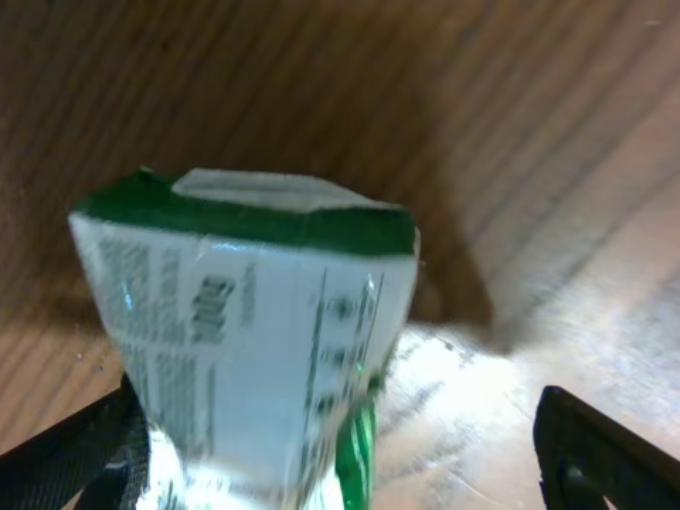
Work out how far pixel (485, 322) is from the camera's viewpoint. Tell me briefly. The depth is 0.107 metres.
Which is the closer of the two, pixel (47, 187) or pixel (172, 245)? Tell me briefly. It's pixel (172, 245).
What is the depth value of pixel (298, 129)? Tell me briefly. The camera is 0.094 metres from pixel (298, 129).
Looking at this photo, what's the depth of pixel (452, 167)? Tell me briefly. That's 0.096 metres.
